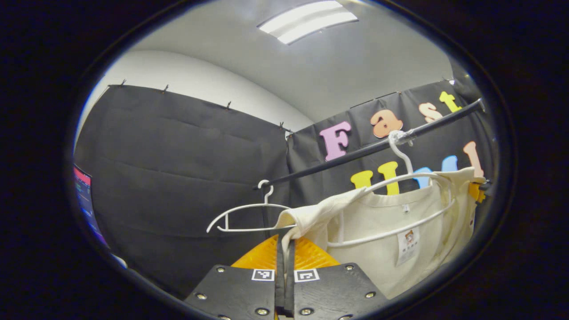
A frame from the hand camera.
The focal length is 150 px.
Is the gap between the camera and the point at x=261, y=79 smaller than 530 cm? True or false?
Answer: True
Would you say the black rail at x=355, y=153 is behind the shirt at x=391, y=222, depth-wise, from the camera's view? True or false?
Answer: True
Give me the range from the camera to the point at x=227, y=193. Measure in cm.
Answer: 89.0 cm
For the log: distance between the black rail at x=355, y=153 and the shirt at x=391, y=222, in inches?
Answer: 7.5 in
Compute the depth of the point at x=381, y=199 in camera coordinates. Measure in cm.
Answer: 18.1 cm
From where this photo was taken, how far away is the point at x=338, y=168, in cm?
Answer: 105.4 cm
